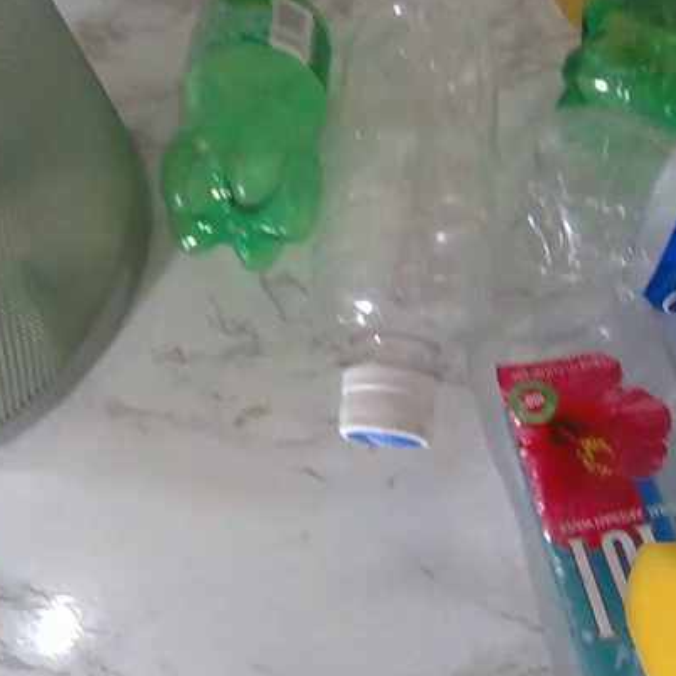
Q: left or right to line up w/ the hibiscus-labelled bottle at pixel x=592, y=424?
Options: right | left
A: right
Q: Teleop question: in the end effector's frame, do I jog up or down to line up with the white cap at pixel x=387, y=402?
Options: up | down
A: down
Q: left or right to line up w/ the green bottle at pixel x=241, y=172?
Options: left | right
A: left
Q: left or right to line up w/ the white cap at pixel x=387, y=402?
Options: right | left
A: right
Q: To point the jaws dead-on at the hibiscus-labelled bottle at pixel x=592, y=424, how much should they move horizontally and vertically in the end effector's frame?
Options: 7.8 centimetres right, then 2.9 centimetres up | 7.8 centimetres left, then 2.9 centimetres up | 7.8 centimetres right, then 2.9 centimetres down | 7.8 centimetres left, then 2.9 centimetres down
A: 7.8 centimetres right, then 2.9 centimetres down
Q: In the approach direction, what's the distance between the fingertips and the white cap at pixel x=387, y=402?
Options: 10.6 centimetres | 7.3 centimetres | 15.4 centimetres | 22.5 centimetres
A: 10.6 centimetres
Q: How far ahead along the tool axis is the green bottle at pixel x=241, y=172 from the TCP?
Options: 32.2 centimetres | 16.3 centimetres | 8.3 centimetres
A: 16.3 centimetres
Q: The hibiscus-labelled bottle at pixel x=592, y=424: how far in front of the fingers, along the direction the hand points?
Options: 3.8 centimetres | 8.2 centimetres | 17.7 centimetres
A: 8.2 centimetres
